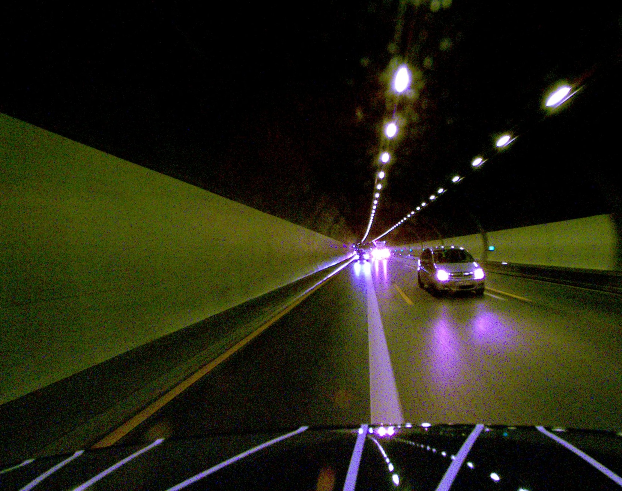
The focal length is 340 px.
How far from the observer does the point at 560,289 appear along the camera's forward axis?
1075cm

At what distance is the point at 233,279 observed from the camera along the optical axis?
34.0 ft

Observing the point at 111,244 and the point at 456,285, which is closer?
the point at 111,244

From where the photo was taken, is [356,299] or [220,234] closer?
[220,234]

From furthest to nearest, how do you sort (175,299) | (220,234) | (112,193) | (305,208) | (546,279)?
1. (305,208)
2. (546,279)
3. (220,234)
4. (175,299)
5. (112,193)

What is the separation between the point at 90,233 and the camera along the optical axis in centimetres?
552

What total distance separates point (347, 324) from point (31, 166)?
580 centimetres

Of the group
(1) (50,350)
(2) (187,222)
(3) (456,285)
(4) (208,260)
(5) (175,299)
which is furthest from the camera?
(3) (456,285)

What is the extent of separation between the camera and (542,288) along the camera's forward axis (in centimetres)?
1108

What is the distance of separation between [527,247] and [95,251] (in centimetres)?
2810

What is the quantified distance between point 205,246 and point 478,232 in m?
34.5

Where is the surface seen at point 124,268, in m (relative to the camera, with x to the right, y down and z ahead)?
(-2.94, 0.38, 6.11)

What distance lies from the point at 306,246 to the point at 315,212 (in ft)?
7.44

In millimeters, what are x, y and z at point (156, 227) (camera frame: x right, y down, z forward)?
(-2810, -331, 7007)

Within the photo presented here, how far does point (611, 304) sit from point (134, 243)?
1086 cm

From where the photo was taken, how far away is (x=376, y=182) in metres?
28.6

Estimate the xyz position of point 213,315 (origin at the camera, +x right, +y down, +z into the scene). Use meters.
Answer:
(-2.21, 1.66, 8.57)

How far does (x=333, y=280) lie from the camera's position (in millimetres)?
18838

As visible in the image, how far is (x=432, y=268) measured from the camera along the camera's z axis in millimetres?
11936

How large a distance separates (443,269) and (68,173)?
34.5ft

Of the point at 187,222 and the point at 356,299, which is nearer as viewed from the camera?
the point at 187,222

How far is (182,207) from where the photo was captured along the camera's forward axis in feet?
25.5

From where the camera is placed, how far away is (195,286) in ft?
26.9
